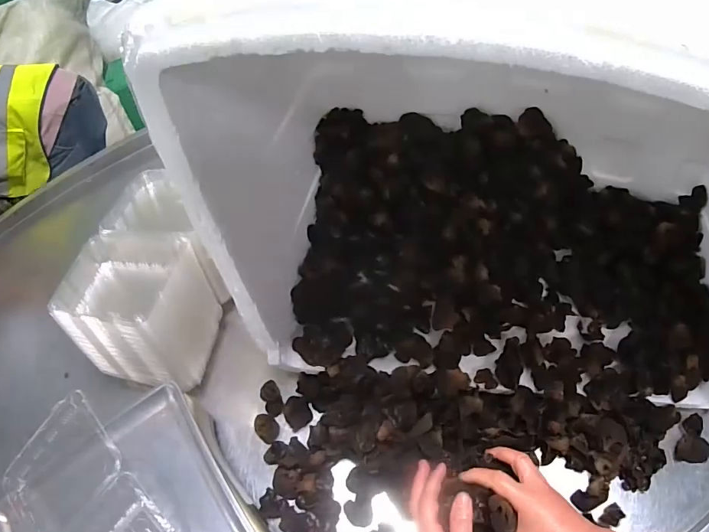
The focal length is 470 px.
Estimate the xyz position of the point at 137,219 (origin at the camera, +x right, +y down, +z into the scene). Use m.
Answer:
(-0.315, -0.075, 0.628)

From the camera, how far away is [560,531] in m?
0.341

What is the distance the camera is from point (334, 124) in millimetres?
586

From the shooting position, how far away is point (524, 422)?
1.567 ft

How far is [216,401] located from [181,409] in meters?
0.133

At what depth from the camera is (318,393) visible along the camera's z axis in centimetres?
54.1

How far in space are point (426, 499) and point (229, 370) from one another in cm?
32.5

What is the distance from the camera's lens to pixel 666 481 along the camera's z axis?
439mm

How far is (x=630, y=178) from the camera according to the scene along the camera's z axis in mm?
559

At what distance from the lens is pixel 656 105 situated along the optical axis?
0.458 meters

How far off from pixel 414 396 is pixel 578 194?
35.2 centimetres

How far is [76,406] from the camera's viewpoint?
18.55 inches

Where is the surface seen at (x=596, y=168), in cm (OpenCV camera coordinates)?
(31.7, -14.0, 56.3)

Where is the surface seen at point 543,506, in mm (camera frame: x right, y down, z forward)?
(168, 218, 362)

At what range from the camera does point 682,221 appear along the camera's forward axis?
523 millimetres
